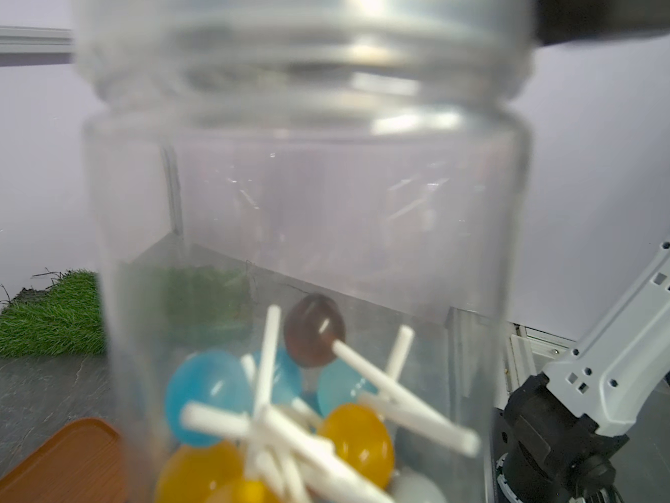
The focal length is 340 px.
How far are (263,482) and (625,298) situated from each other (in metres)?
0.350

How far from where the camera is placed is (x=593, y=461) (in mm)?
316

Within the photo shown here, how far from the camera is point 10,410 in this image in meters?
0.383

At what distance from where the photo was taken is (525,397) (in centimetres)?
35.2

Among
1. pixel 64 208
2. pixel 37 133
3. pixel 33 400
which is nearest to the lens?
pixel 33 400

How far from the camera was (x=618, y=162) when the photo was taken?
56.9 centimetres

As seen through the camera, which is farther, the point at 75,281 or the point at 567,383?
the point at 75,281

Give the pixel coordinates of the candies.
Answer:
(275,451)

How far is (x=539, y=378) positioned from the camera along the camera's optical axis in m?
0.348

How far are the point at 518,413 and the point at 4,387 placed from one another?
62.3 cm

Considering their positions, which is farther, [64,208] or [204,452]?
[64,208]

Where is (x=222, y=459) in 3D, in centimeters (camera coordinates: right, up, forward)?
(-2.5, -4.2, 7.1)

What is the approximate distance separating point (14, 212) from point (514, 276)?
0.870 meters

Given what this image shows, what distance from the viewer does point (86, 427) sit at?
1.250 feet

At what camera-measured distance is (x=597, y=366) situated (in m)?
0.311

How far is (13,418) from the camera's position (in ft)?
1.234

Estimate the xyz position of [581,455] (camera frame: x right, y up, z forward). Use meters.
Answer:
(0.207, -0.163, 0.319)

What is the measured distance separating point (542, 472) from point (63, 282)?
70.1cm
